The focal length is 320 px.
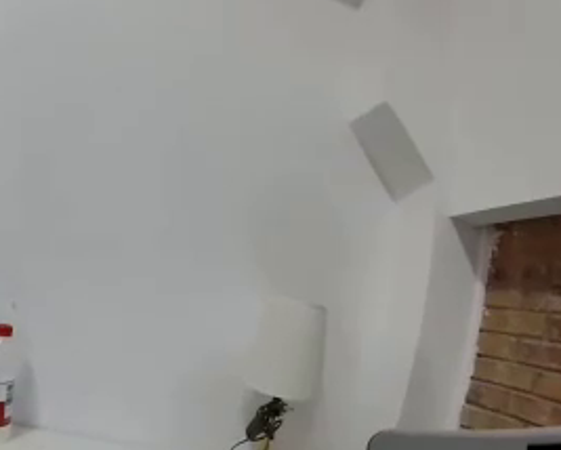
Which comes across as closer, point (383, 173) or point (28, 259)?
point (28, 259)

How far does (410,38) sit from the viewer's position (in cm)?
95.6

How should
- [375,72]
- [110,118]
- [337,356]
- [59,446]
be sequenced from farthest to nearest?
[375,72] > [337,356] > [110,118] > [59,446]

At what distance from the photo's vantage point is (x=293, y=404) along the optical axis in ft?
2.27

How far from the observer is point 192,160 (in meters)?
0.70

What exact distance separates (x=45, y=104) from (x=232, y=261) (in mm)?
559

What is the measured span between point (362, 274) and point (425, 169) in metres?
0.30

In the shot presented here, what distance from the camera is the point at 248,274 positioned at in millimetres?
706

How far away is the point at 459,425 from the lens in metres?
0.69

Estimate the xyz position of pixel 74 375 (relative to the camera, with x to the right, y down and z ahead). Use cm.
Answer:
(-41.1, 29.7, 49.9)

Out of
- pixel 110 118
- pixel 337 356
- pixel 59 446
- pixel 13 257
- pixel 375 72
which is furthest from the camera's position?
pixel 375 72

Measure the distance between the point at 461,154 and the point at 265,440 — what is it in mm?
821

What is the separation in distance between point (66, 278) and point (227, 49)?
69.3cm

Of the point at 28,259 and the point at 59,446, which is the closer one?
the point at 59,446

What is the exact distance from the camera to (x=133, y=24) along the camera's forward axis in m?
0.72

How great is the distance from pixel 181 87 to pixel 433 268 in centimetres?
72.2

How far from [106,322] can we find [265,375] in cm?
34.1

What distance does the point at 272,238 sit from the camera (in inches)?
29.42

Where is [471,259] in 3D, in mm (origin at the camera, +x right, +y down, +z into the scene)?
(502, 70, 818)

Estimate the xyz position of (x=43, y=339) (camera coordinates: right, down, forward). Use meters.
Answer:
(-0.472, 0.216, 0.488)

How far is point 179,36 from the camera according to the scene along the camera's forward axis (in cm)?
76.0

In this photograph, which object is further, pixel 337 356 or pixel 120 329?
pixel 337 356

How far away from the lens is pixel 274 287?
72.6 cm
